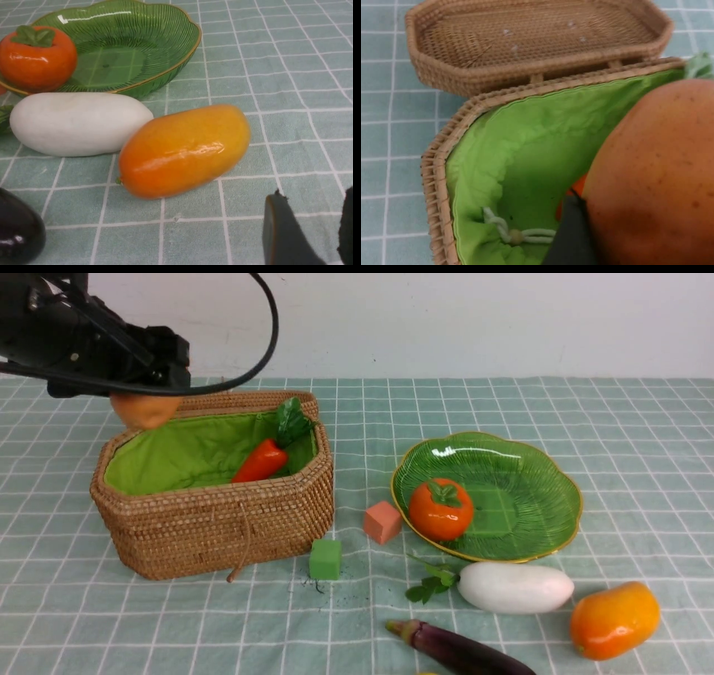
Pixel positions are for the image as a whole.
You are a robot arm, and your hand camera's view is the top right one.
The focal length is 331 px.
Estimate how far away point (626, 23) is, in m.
0.394
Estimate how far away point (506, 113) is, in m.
0.280
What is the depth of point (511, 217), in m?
0.327
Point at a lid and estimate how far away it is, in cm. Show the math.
Location: (537, 40)
Edge pixels: (408, 48), (664, 48)
Apparent size = 664 - 408 = 256 px
Actual size ~ 26.0 cm
Depth = focal length * actual size / apparent size = 331 * 26.0 / 256 = 33.6 cm
